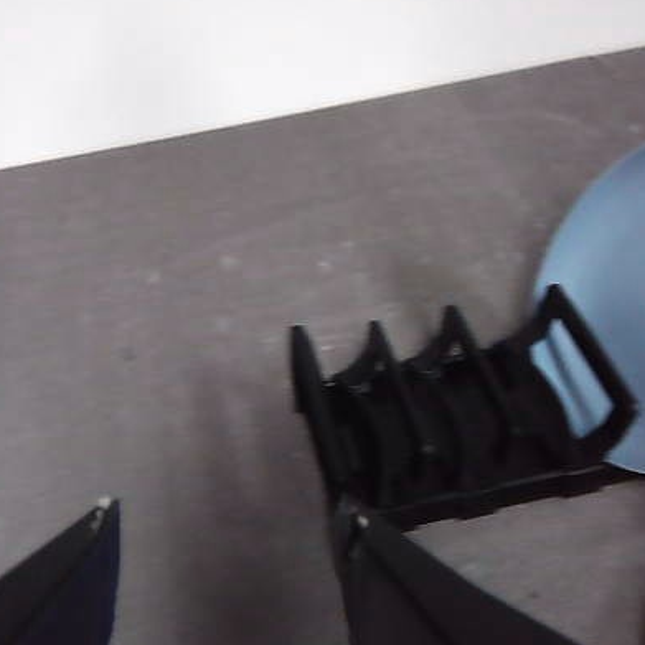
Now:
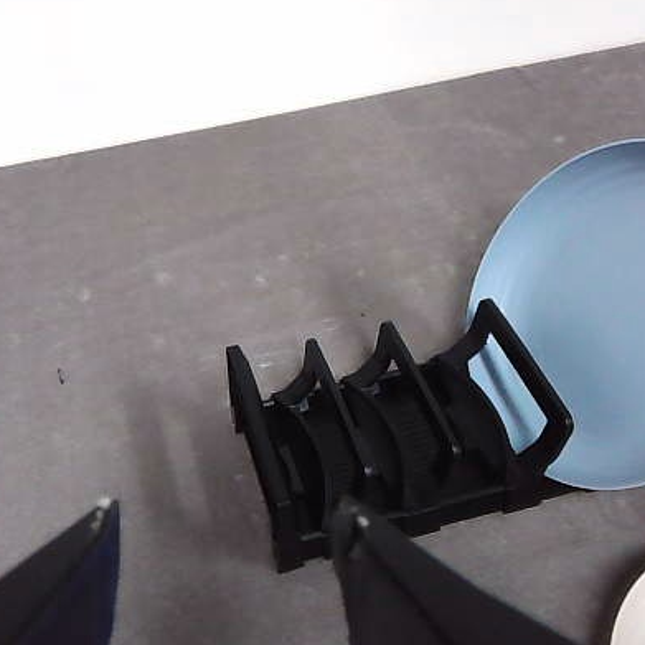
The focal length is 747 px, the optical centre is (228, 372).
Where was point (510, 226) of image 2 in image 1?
[580, 211]
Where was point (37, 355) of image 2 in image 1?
[105, 334]
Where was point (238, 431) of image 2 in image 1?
[298, 410]
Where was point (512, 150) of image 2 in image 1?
[585, 138]
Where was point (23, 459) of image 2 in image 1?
[91, 431]
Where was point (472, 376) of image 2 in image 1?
[537, 362]
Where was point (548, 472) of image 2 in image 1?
[610, 458]
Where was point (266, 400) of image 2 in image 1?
[327, 380]
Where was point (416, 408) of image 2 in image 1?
[478, 393]
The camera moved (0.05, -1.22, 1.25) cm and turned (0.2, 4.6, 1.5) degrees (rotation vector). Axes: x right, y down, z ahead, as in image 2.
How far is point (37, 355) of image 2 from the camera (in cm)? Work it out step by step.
Same point in image 1: (105, 334)
Lens distortion: small
With the camera's turn undone = (105, 334) rotated by (-0.2, -4.6, -1.5) degrees = (42, 340)
Disparity in y = 340 - 355 = -15 px
Pixels from centre = 340 - 372 = -32 px
Depth = (focal length × move down - pixels from centre × move ahead) / disparity = (747 × (-1.22) - (-32) × 1.25) / (-15) = (-911.34 - (-40)) / (-15) = -871.34 / (-15) = 58.1 cm
